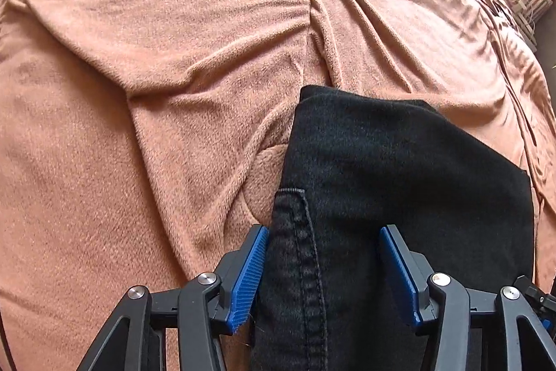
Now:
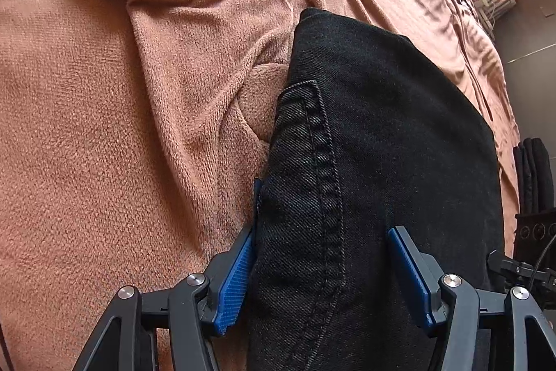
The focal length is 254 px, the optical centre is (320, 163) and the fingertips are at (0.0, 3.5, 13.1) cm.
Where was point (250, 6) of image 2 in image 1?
[254, 79]
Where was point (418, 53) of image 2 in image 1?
[435, 116]
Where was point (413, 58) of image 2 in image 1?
[429, 124]
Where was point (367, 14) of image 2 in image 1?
[390, 57]
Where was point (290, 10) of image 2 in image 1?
[299, 73]
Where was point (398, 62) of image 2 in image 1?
[408, 138]
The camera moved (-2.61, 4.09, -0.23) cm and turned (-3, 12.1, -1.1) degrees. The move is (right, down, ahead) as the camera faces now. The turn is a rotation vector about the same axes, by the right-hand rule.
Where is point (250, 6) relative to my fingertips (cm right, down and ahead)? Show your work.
In image 1: (254, 79)
Lens distortion: too large to triangulate
Depth ≈ 13.9 cm
Right of the camera ≈ -4.6 cm
Down from the camera ≈ -10.3 cm
Offset = (right, down, depth) - fingertips = (-4.6, -10.3, 13.9) - (0.0, 3.5, 13.1) = (-4.6, -13.8, 0.8) cm
Is that point where the fingertips would close? no
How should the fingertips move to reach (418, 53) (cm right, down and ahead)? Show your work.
In image 1: (435, 116)
Lens distortion: too large to triangulate
Depth ≈ 14.8 cm
Right of the camera ≈ 6.5 cm
Down from the camera ≈ -7.3 cm
Offset = (right, down, depth) - fingertips = (6.5, -7.3, 14.8) - (0.0, 3.5, 13.1) = (6.5, -10.8, 1.7) cm
Is that point where the fingertips would close? no
